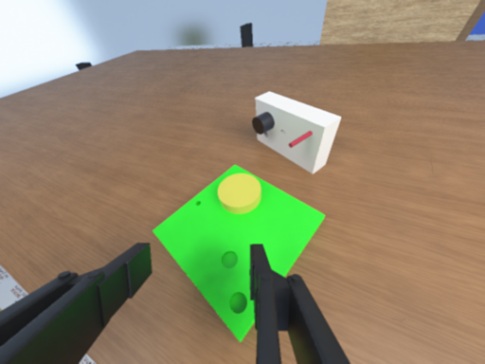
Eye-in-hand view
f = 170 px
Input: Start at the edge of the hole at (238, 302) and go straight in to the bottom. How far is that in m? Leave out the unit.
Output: 0.007
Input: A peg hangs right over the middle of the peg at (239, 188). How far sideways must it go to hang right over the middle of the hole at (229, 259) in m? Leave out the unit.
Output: 0.072
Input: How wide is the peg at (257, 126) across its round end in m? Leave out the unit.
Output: 0.025
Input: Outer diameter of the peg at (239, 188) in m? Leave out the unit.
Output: 0.048
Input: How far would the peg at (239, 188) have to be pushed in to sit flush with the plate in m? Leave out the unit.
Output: 0.013
